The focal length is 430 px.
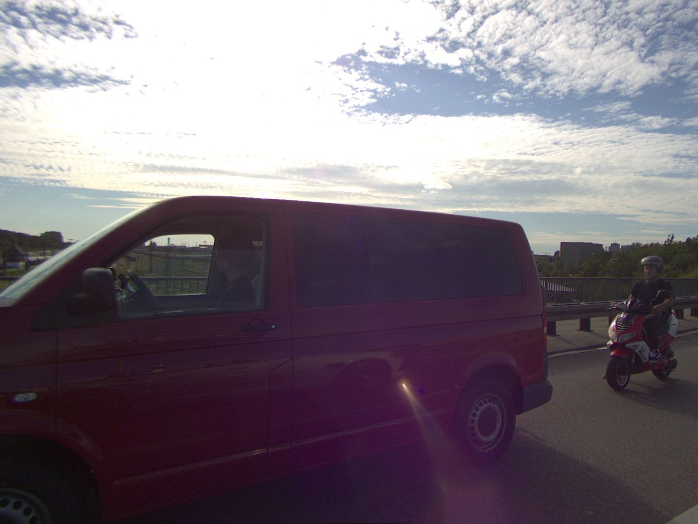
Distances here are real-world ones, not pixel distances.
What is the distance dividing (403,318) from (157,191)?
1.68 m

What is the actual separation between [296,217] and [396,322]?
953 millimetres

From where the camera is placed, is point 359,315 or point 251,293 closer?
point 251,293

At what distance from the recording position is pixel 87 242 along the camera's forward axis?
2.16 m

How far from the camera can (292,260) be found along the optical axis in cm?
254

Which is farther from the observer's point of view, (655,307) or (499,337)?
(655,307)

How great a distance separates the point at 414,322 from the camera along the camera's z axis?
2.94 m

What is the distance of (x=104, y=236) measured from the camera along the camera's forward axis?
2.62m

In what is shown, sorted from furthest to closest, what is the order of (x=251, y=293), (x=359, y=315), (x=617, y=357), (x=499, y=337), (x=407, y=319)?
(x=617, y=357) → (x=499, y=337) → (x=407, y=319) → (x=359, y=315) → (x=251, y=293)

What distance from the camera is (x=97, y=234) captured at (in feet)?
7.22

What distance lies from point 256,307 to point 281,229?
1.54ft

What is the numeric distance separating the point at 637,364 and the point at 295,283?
209 inches

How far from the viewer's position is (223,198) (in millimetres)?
2522

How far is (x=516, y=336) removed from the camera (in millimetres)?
3504

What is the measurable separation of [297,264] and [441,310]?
116 centimetres

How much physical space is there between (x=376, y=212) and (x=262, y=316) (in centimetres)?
109

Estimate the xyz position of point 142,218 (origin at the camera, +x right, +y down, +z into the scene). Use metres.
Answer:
(-1.10, -0.22, 2.36)

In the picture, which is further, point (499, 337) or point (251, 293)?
point (499, 337)

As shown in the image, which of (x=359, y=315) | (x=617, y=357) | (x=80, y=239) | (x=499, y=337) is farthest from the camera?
(x=617, y=357)

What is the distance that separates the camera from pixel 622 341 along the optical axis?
17.8ft

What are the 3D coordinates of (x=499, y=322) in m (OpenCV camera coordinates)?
(1.23, 0.47, 3.44)

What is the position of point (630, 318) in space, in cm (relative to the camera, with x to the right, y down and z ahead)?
(369, 72, 547)

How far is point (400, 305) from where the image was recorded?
2.93 metres
